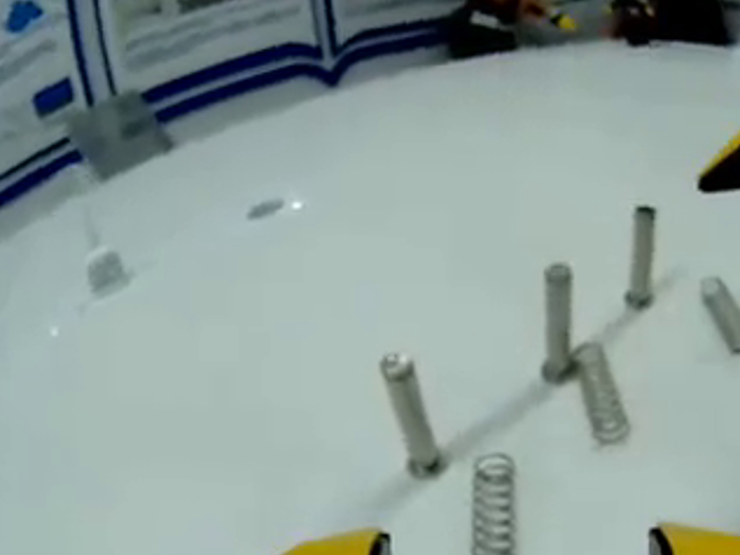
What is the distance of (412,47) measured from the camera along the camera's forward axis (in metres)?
2.391

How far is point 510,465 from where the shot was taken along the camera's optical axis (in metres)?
0.178

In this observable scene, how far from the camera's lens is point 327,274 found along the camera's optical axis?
35.5 centimetres

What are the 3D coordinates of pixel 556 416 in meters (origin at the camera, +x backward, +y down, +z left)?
(-0.200, 0.062, -0.080)

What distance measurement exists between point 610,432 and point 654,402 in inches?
1.19

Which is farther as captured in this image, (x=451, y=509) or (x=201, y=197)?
(x=201, y=197)

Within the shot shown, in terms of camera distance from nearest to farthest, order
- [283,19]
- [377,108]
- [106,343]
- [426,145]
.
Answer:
[106,343], [426,145], [377,108], [283,19]

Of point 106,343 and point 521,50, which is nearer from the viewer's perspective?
point 106,343

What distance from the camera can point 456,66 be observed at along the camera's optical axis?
3.728 feet

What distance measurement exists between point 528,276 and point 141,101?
1568 mm

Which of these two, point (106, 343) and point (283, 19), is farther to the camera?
point (283, 19)

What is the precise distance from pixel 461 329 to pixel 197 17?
2.090m

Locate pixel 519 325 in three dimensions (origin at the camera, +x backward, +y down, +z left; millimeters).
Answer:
(-259, 26, -81)

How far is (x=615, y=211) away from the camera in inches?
13.72

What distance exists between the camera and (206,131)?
6.819ft

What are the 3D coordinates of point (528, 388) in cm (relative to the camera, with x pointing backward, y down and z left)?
(-21.9, 5.2, -7.3)

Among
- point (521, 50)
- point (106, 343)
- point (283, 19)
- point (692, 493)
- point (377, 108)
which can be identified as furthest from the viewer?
point (283, 19)

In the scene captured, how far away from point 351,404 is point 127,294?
27.8 centimetres

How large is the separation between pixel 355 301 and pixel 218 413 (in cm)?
11.2

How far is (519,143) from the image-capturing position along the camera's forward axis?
52.4 centimetres

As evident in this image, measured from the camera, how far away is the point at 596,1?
4.531 ft

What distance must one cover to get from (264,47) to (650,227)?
85.45 inches

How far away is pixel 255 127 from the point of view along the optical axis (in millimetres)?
918
